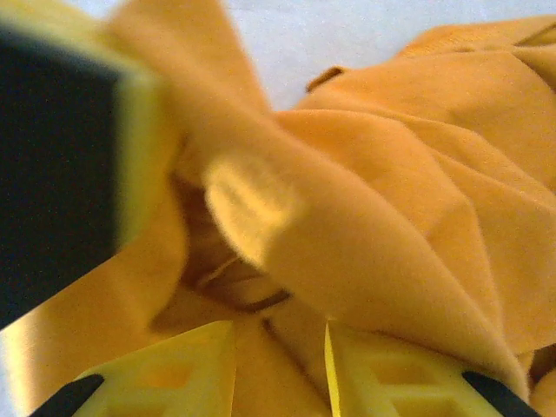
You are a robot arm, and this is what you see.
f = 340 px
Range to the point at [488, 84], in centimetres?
about 14.2 centimetres

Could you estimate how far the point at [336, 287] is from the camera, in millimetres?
about 67 millimetres

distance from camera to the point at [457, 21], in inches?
about 8.1 inches

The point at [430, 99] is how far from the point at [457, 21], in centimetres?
about 10.5 centimetres

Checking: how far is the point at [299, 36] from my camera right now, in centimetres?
about 22.5 centimetres

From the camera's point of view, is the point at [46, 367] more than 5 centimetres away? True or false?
true

